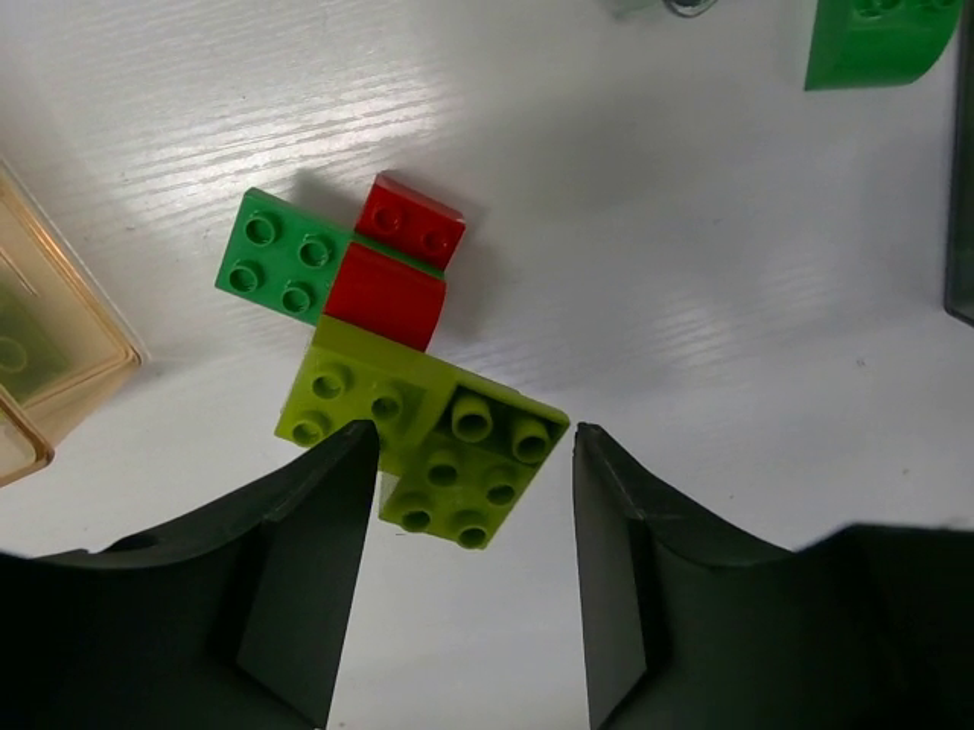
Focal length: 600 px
**Is the tool tip left of the amber bin @ (69, 353)?
(a) Yes
(b) No**
b

**Along the viewing direction, how far away is the amber bin @ (69, 353)?
(a) 0.30 meters
(b) 0.14 meters
(c) 0.20 meters**
c

